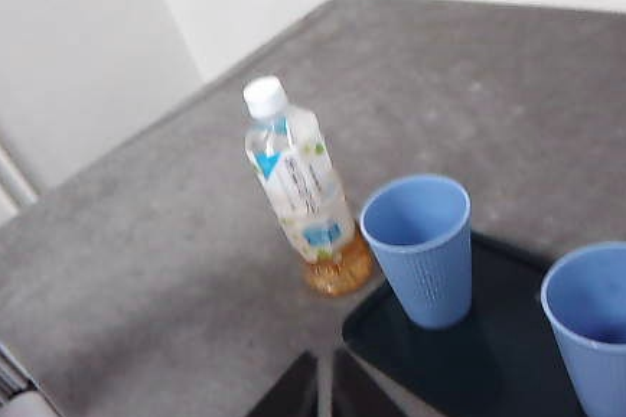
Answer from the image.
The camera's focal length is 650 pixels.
In a left-to-right scan of the image, is the tray located at [491, 372] met before or after the midpoint?
Answer: after
To shove the tray located at [491, 372] toward the middle of the image, which side of it do you press on, left or right?
Answer: right
